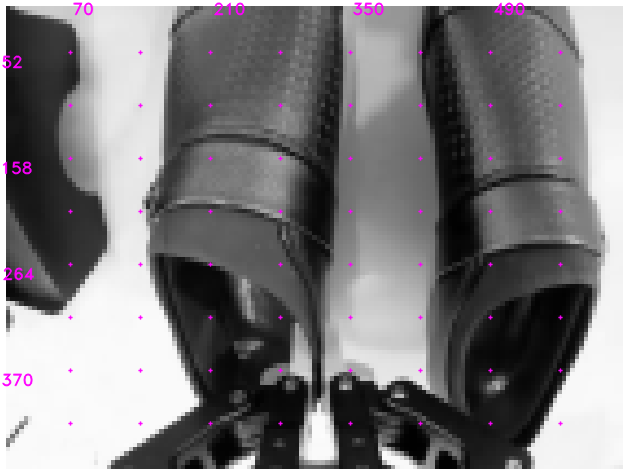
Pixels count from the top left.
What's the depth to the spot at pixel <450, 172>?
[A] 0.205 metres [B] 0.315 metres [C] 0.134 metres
C
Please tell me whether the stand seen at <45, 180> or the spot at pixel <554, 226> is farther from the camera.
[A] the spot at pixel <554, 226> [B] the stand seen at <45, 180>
B
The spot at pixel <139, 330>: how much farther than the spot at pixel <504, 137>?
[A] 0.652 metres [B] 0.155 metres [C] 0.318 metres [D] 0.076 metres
B
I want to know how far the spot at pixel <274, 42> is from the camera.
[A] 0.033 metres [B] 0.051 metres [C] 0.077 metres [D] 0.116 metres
D
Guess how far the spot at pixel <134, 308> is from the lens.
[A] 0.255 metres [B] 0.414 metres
A
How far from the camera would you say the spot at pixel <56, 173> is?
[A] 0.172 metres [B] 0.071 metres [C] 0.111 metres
A
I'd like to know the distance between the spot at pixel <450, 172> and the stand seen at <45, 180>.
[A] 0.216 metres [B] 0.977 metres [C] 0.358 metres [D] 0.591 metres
A
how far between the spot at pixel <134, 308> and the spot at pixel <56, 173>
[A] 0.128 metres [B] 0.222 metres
A
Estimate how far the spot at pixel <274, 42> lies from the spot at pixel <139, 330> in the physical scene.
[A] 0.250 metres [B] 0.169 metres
A
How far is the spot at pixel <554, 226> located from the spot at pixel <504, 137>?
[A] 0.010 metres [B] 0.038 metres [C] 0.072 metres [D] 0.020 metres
B
